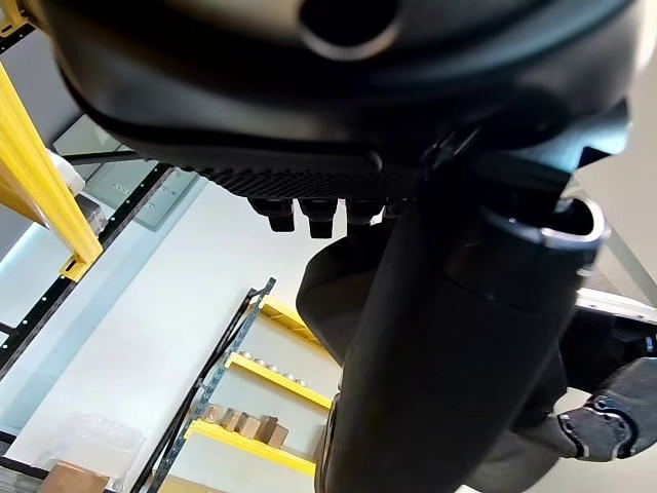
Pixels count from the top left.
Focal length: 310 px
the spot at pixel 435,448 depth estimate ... 8 centimeters
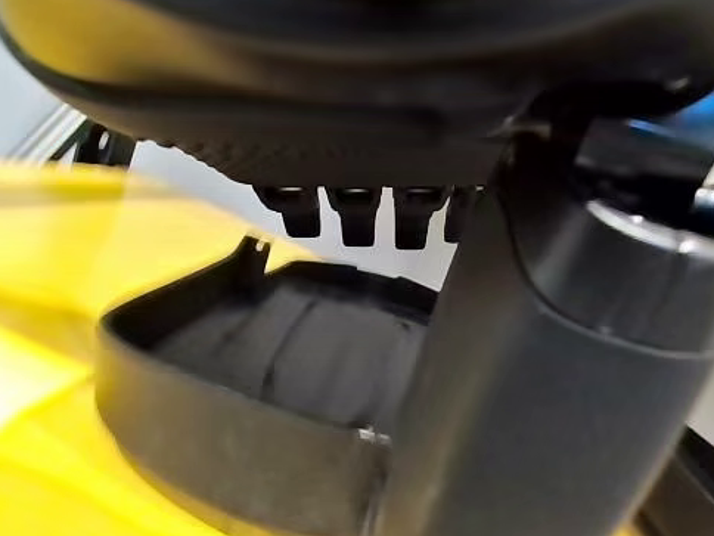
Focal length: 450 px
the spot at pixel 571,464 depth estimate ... 7 centimeters
